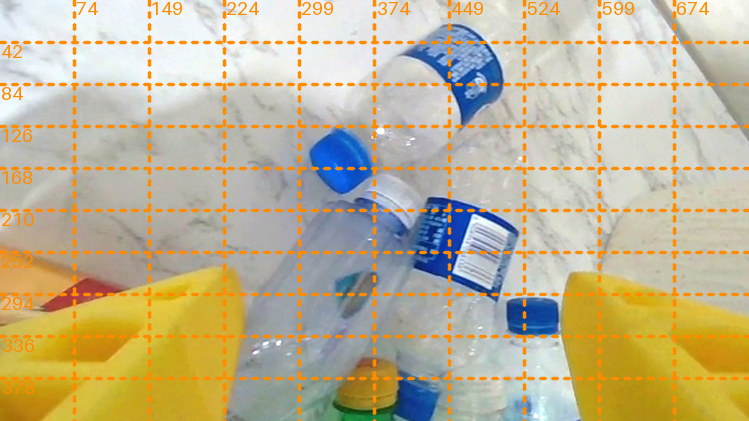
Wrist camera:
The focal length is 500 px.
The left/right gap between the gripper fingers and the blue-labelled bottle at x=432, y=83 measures 1.4 cm to the right.
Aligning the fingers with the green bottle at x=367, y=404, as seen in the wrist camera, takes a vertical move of 14.9 cm down.
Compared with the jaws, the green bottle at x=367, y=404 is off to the left.
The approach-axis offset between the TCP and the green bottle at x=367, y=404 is 7.2 cm.
